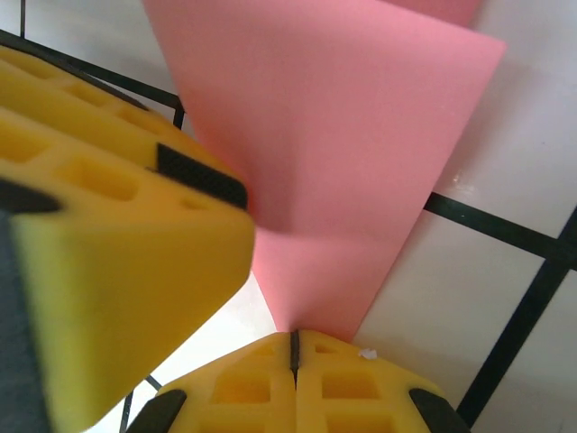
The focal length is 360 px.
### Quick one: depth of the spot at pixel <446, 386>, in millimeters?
Somewhere near 76 millimeters.

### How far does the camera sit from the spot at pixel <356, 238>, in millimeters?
Maybe 77 millimeters.

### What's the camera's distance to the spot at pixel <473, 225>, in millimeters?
The spot at pixel <473, 225> sits about 69 millimeters away.

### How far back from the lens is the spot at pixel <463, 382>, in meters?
I'd say 0.074 meters.

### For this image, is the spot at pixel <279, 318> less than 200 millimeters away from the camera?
Yes

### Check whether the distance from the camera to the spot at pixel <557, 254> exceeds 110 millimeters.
No

